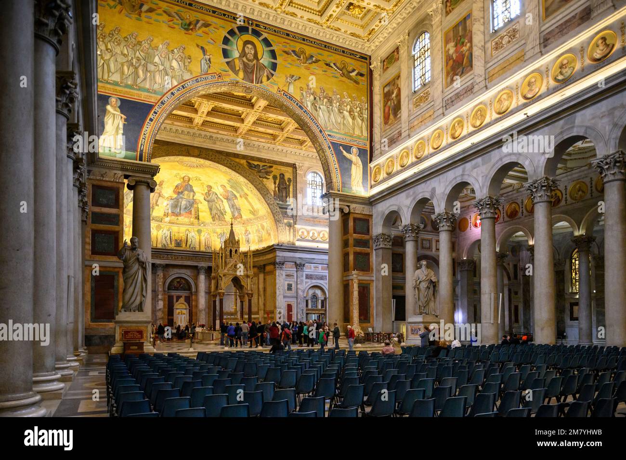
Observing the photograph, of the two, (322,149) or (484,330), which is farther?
(322,149)

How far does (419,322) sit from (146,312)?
42.7ft

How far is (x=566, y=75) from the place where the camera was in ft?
64.2

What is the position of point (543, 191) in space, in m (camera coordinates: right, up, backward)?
(9.09, 1.53, -20.61)

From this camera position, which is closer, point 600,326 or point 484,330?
point 484,330

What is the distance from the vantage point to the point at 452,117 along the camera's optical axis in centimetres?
2572

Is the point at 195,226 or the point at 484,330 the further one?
the point at 195,226

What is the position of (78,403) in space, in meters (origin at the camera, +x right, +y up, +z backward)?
(-4.44, -3.29, -9.89)

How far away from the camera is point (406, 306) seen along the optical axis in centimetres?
2873

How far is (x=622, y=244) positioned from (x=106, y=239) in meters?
21.0

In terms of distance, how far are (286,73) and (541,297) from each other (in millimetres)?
18319

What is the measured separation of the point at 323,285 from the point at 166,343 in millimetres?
13976

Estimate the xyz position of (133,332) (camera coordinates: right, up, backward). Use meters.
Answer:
(-6.99, -4.01, -20.38)

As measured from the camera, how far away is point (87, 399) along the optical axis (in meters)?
10.5

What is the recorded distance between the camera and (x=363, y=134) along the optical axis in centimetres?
3247

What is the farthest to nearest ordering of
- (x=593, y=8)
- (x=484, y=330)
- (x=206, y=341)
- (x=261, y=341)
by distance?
1. (x=206, y=341)
2. (x=261, y=341)
3. (x=484, y=330)
4. (x=593, y=8)

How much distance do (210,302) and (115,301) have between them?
2155cm

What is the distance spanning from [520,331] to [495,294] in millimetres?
16860

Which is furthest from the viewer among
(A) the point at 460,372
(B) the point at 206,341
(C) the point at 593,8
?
(B) the point at 206,341

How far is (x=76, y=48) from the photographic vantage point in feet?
45.6

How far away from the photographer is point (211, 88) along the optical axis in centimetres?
2769

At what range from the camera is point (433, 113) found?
2711 centimetres

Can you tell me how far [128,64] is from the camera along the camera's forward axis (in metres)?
25.7
